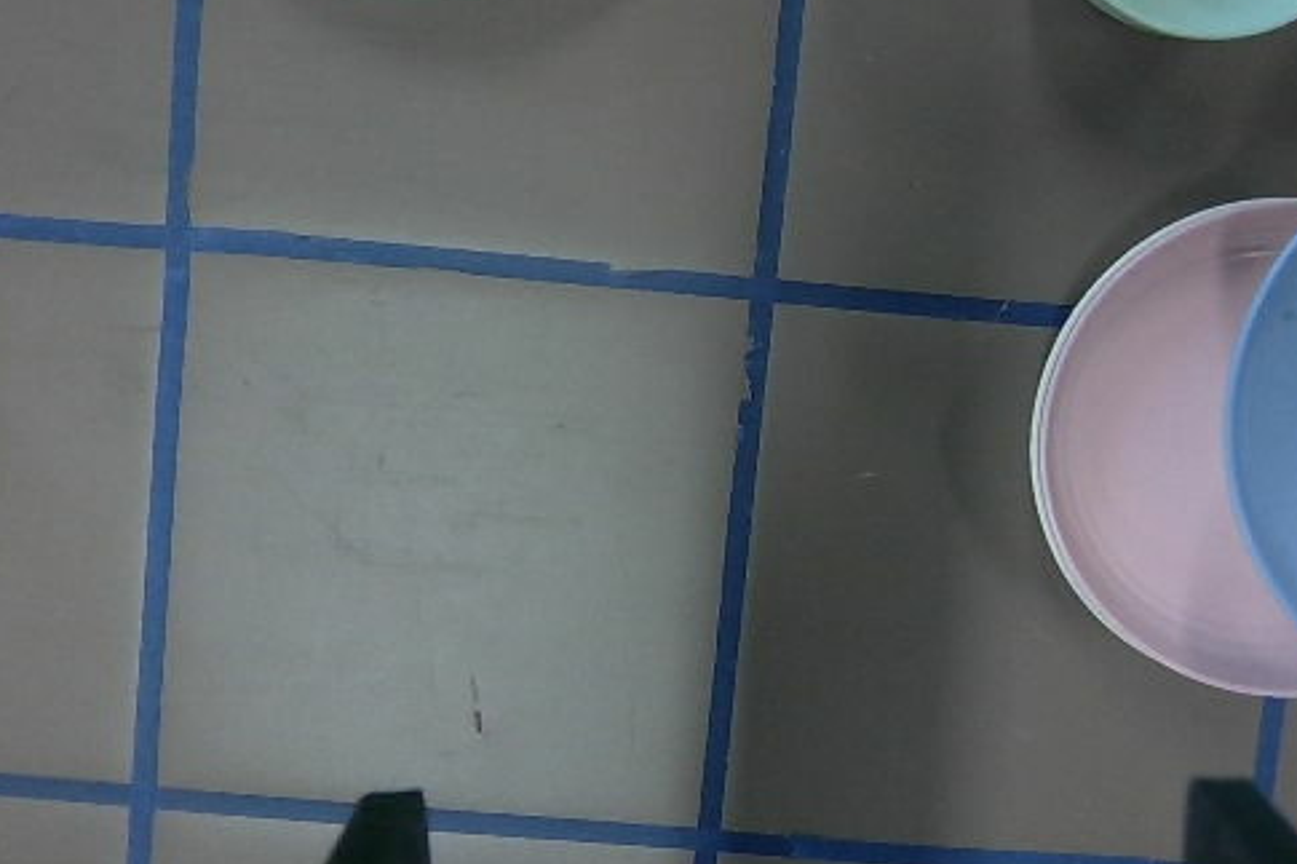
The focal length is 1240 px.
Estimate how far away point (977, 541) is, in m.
0.529
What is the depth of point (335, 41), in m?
0.503
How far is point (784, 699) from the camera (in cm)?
53.2
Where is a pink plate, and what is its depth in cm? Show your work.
Position in the image: (1132, 490)
Edge pixels: (1166, 228), (1201, 679)
Size in pixels = sqrt((1201 - 1166)^2 + (679 - 228)^2) = 452 px
True size ≈ 18.4 cm
Distance from the camera = focal length * true size / size in pixels = 1240 * 18.4 / 452 = 50.5 cm
